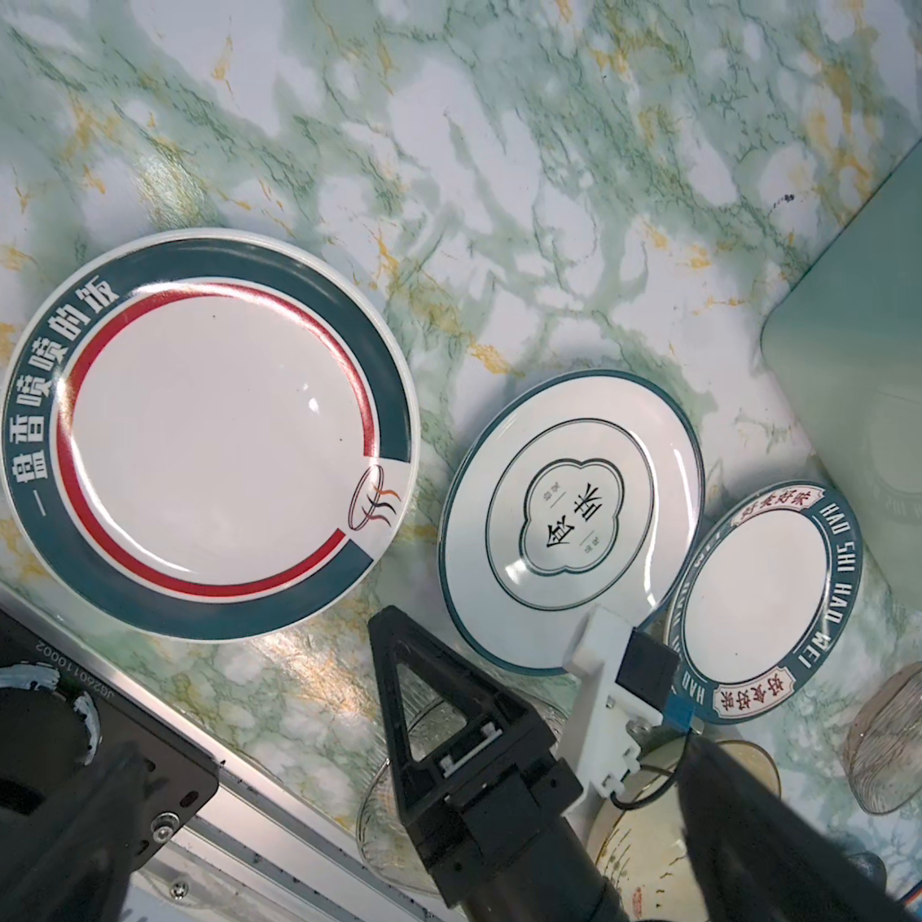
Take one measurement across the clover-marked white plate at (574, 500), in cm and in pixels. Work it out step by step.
True span ≈ 17.5 cm
Opposite edges: (444, 591), (695, 441)
Apparent span = √((695 - 444)² + (591 - 441)²) = 292 px
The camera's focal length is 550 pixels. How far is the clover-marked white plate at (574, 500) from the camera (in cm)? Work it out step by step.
Depth = focal length × true span / apparent span = 550 × 17.5 / 292 = 33.0 cm
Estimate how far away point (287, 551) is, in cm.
28.6
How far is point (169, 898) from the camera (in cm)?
31.8
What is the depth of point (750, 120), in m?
0.314
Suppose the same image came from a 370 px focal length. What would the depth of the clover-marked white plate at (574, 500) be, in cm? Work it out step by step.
Depth = focal length × true span / apparent span = 370 × 17.5 / 292 = 22.2 cm
